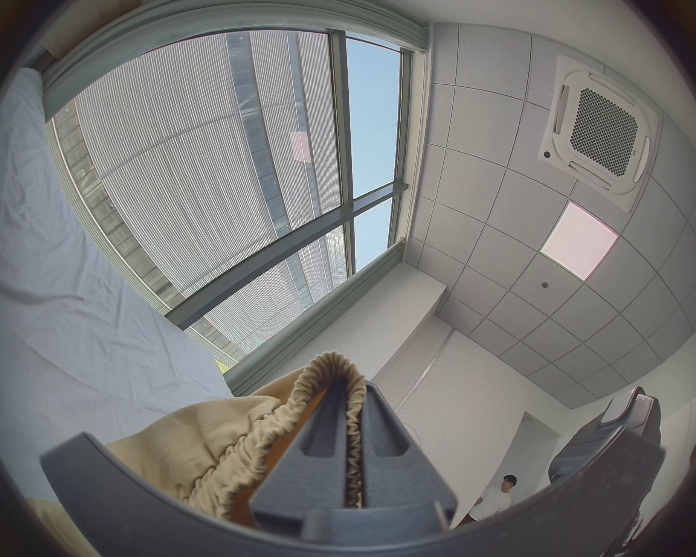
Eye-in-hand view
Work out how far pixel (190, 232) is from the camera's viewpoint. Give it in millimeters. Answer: 928 mm
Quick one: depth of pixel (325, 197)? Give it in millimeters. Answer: 1598 mm
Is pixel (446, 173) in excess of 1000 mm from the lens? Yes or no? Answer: yes
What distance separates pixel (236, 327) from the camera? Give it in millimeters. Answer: 1420 mm
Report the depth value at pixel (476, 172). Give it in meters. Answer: 1.479 m
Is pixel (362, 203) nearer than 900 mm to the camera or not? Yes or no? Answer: no
